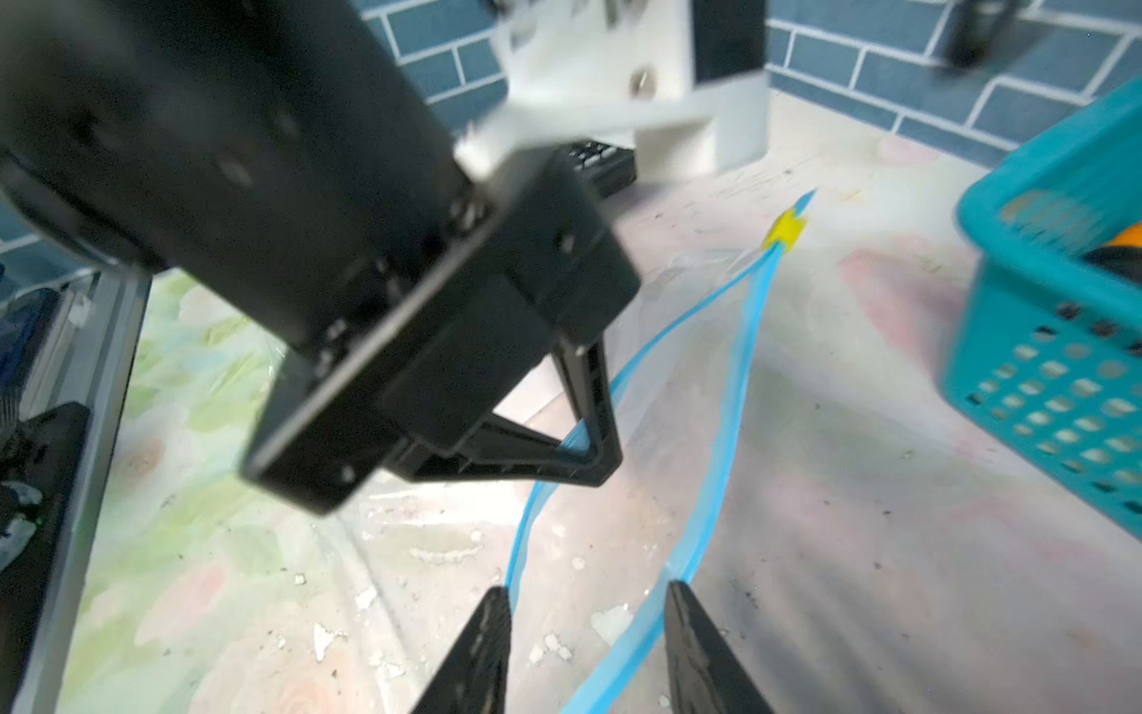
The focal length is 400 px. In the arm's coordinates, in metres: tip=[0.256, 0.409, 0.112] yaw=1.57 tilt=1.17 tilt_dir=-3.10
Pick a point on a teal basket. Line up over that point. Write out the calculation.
Teal basket: pixel (1044, 365)
Spot straight below the gripper: (605, 665)
Error right in the picture: about 0.194 m
Error up in the picture: about 0.088 m
Picture right, in the arm's axes = (cos(yaw), sin(yaw)) = (cos(1.57), sin(1.57)) = (0.001, 1.000)
Picture up, in the arm's axes = (-sin(yaw), cos(yaw)) = (-1.000, 0.001)
Move = error right * picture right + error up * picture up = 0.194 * (0.001, 1.000) + 0.088 * (-1.000, 0.001) = (-0.088, 0.194) m
Target = tip + move = (0.256, 0.409) + (-0.088, 0.194) = (0.168, 0.603) m
Length of the move = sqrt((-0.088)^2 + 0.194^2) = 0.213 m
Lined up to begin with (within 0.02 m)? 0.213 >= 0.02, so no
